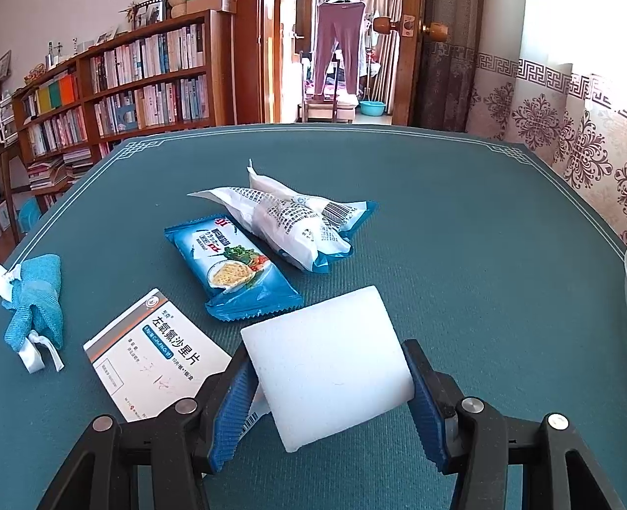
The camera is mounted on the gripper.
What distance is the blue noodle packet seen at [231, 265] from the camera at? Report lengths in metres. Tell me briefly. Around 0.186 m.
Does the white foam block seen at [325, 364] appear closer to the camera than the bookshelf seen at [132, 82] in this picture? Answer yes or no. Yes.
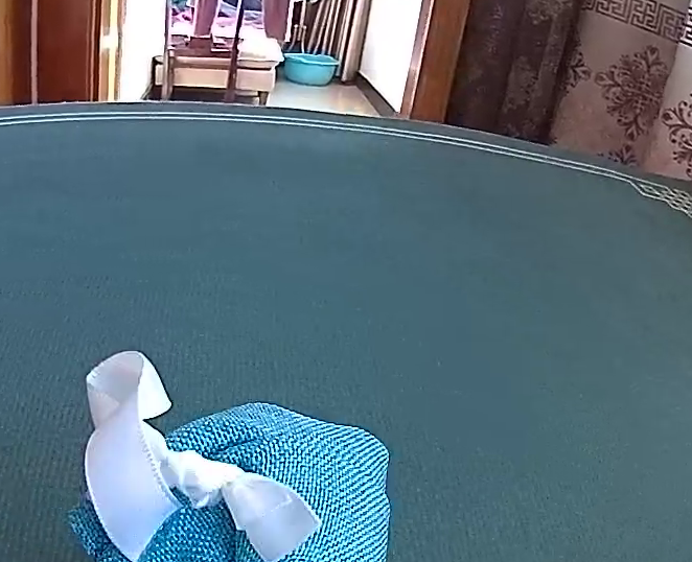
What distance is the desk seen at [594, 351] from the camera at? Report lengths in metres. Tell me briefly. Around 0.279 m.
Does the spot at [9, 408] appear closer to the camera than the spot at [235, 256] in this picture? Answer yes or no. Yes.
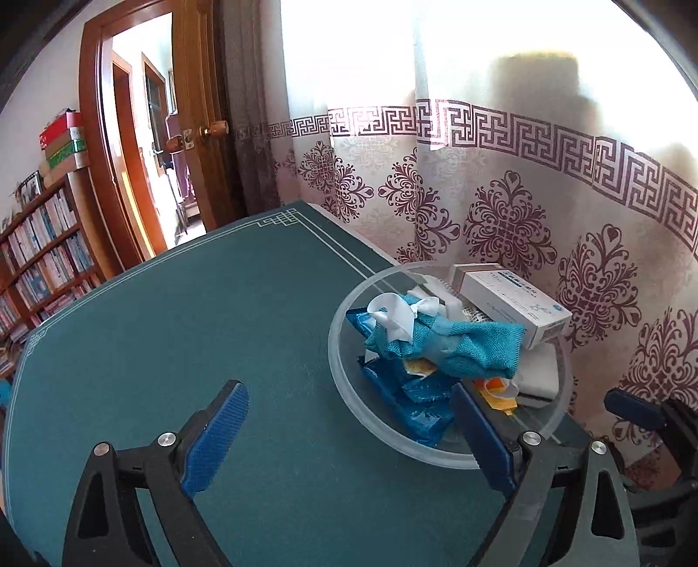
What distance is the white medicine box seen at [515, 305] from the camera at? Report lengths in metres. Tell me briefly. Around 0.166 m.
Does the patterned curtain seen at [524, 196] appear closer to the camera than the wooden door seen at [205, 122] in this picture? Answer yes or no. Yes.
